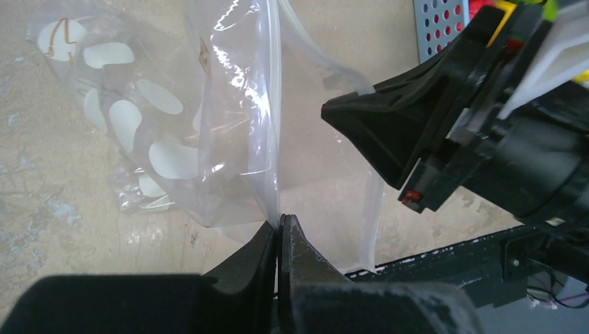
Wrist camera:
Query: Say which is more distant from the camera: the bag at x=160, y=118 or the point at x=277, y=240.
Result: the bag at x=160, y=118
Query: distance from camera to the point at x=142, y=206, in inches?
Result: 12.0 inches
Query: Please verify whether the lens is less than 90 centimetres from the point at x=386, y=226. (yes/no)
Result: yes
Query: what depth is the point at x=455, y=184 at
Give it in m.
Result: 0.142 metres
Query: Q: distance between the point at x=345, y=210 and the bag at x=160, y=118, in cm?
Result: 23.2 centimetres
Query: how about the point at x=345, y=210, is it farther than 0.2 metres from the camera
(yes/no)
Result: yes
